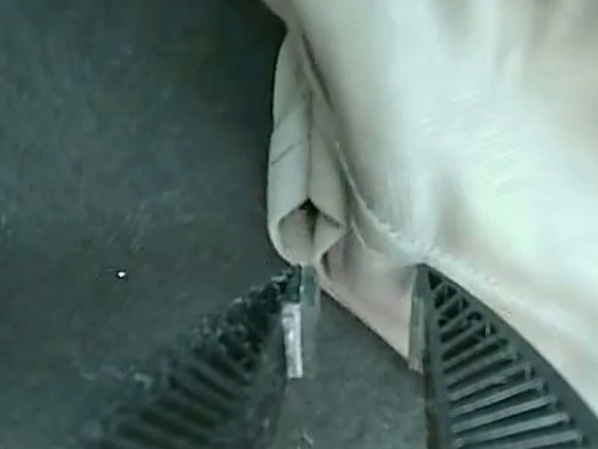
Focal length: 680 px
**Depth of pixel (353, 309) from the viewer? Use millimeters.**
149 millimeters

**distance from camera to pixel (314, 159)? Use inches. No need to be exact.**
5 inches

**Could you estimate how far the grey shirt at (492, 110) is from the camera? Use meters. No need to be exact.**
0.13 meters

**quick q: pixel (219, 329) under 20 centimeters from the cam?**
yes

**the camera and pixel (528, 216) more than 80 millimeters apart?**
yes

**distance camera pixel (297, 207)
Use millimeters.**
136 millimeters

